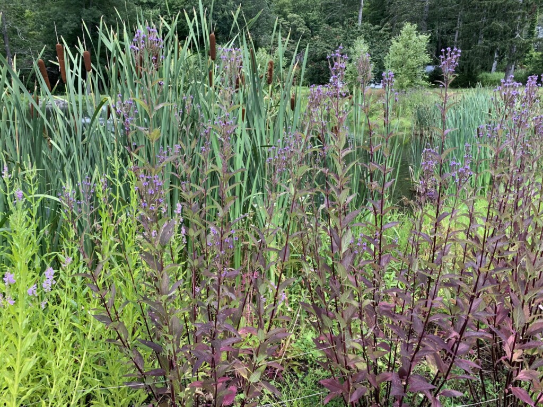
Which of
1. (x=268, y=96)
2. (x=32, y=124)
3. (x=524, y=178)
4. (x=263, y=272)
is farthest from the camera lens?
(x=268, y=96)

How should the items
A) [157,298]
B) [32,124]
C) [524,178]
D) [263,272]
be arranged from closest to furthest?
[157,298] < [263,272] < [524,178] < [32,124]

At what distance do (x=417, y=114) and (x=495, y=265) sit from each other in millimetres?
8242

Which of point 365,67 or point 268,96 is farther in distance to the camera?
point 268,96

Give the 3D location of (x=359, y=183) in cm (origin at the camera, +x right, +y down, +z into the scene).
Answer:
(106, -24, 438)

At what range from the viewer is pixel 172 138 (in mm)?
2736

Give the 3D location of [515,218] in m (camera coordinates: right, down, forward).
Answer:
(0.98, 0.06, 1.46)

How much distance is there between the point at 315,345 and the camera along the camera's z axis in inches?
78.8

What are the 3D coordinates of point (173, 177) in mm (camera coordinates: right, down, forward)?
(-767, -202, 2865)

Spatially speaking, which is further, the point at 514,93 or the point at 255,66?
the point at 255,66

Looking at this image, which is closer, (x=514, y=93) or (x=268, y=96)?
(x=514, y=93)

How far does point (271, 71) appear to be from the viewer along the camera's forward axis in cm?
335

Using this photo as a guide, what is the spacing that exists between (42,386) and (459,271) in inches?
83.2

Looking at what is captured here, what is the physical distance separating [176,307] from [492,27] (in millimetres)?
44988

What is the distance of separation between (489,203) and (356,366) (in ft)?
2.88

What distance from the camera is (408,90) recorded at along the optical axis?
1827 centimetres

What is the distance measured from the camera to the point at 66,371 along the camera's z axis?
1366mm

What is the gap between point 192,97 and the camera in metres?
3.05

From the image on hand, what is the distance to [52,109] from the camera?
286 cm

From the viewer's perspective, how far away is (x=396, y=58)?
23.0m

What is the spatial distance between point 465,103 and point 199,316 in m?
8.22

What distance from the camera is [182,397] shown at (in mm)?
1463

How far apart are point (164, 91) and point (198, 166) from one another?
0.57m
